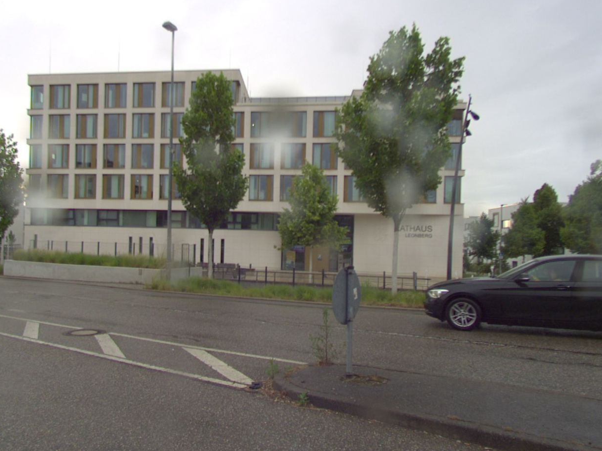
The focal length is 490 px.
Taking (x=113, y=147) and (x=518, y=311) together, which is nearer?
(x=518, y=311)

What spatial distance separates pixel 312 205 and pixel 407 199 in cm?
1288

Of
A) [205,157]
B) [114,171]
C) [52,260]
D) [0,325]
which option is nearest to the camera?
[0,325]

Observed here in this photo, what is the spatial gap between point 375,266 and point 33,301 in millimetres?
42502

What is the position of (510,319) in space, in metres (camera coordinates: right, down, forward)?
(3.66, 1.64, 9.32)

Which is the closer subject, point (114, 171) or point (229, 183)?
point (229, 183)

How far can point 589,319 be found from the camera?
8945 mm

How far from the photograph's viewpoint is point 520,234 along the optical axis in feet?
157

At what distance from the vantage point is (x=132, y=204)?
5133cm

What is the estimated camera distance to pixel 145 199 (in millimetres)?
51739

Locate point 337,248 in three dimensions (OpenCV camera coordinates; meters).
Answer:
(2.00, 1.26, 28.70)

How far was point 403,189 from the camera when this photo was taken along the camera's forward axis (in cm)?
1521

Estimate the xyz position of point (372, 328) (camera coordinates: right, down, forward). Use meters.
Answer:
(1.34, 1.91, 9.62)

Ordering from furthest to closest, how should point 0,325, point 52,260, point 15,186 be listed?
point 15,186, point 52,260, point 0,325

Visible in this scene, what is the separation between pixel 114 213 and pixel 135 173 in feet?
16.3

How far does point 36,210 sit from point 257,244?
82.2 ft

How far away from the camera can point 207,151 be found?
17511mm

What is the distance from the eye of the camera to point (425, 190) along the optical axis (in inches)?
607

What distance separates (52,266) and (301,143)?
1354 inches

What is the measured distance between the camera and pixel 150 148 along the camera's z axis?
51.8 metres

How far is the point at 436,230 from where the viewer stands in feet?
170

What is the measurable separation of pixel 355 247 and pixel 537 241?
1632 centimetres
